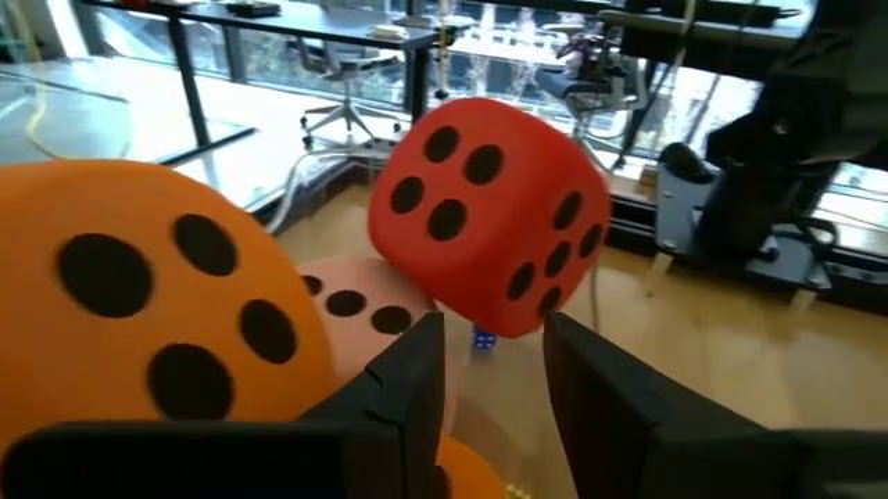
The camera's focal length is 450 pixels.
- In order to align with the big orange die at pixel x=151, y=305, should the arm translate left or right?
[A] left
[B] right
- [A] left
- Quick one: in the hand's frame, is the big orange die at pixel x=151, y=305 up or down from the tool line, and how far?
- up 1.6cm
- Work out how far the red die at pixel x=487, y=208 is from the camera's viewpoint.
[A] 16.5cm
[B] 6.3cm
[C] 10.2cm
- [A] 16.5cm
